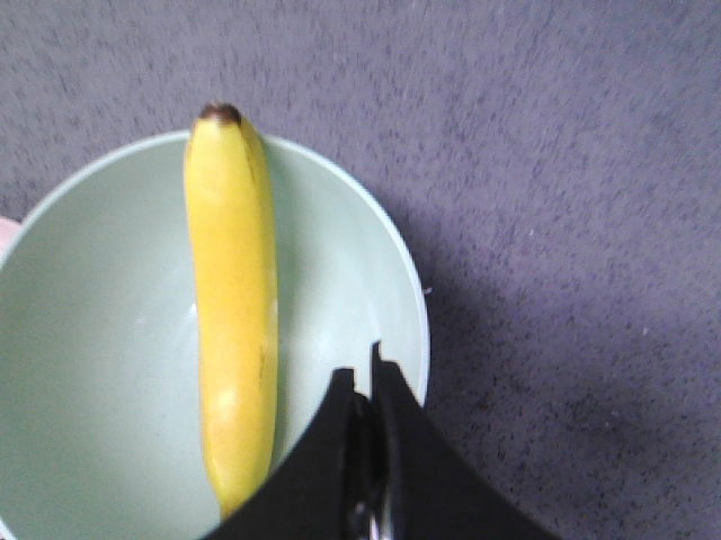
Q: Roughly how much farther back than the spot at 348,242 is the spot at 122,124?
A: 9.9 cm
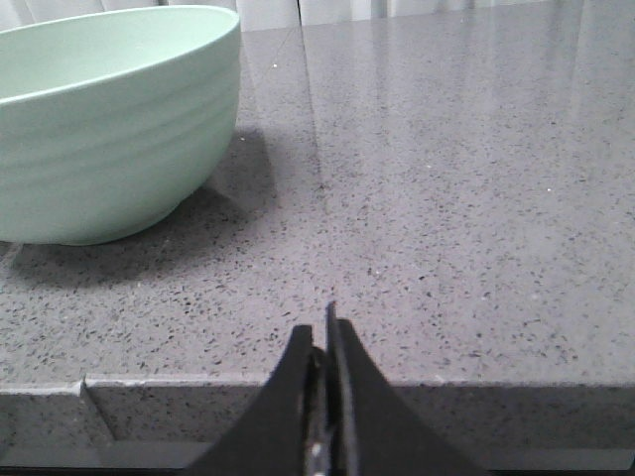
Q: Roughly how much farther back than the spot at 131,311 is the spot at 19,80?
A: 10.4 cm
